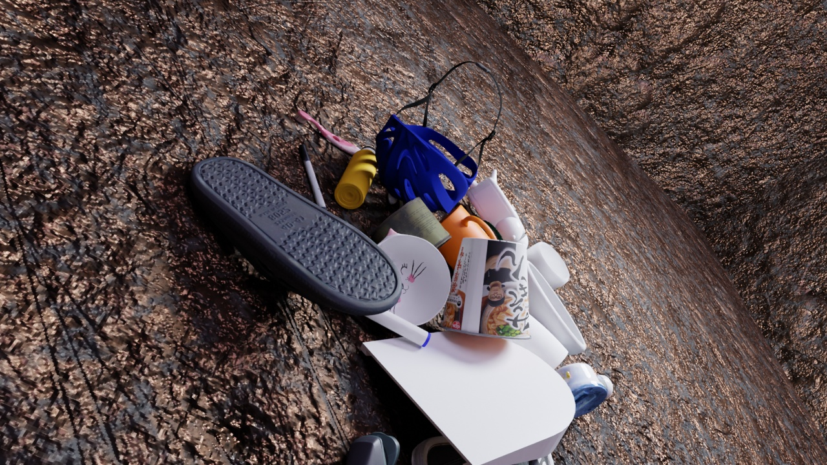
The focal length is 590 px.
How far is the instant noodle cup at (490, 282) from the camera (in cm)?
79.5
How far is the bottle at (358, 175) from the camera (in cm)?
88.6
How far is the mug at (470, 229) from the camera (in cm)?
93.4
